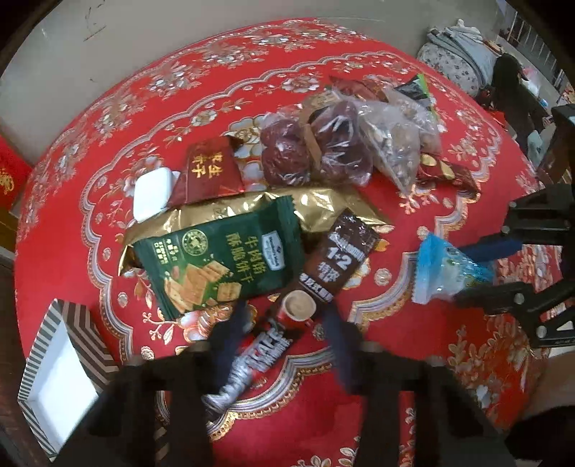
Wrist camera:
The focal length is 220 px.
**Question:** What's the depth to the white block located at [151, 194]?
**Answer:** about 5.3 in

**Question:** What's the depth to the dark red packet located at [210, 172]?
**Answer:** about 5.1 in

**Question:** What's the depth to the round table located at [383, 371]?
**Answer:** about 2.5 in

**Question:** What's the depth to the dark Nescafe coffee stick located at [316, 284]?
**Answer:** about 4.2 in

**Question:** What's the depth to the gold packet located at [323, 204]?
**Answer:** about 4.8 in

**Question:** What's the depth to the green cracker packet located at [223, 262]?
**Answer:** about 4.5 in

